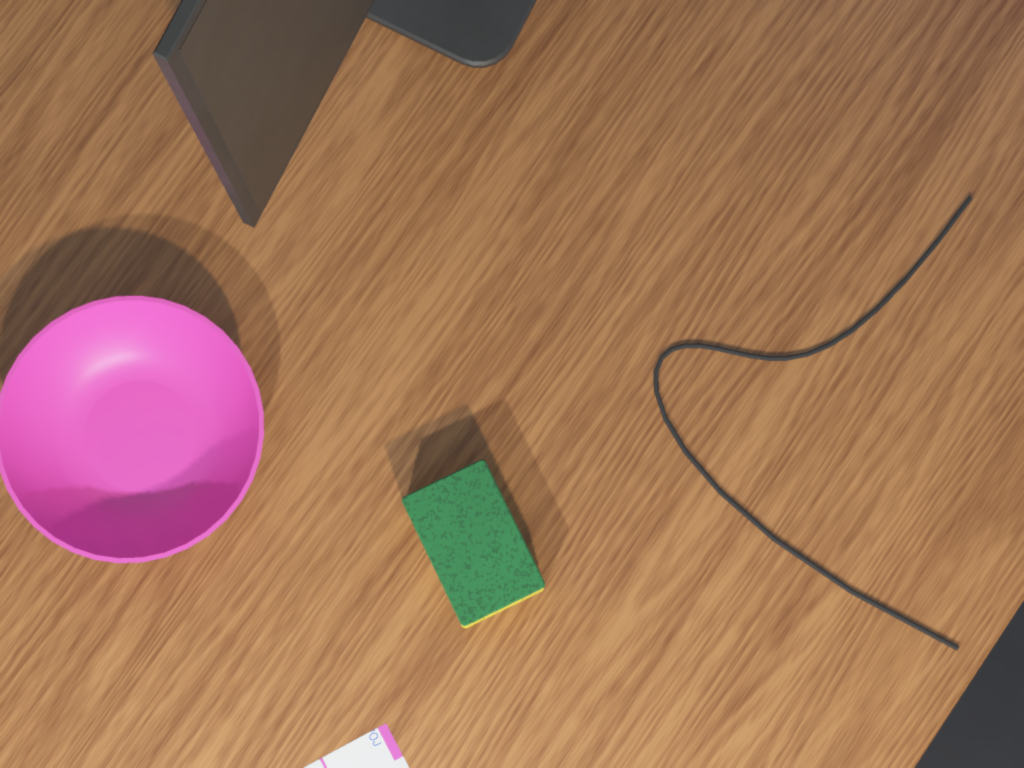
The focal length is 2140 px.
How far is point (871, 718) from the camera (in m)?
1.395
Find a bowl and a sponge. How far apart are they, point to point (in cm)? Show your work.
Bowl: at (129, 429), depth: about 141.7 cm
Sponge: at (473, 543), depth: about 137.3 cm
Offset across the image: about 24.0 cm
Depth offset = 141.7 - 137.3 = 4.4 cm
Total distance = sqrt(offset across the image^2 + depth offset^2) = sqrt(24.0^2 + 4.4^2) = 24.4 cm
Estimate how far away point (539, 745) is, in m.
1.392
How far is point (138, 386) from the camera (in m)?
1.421
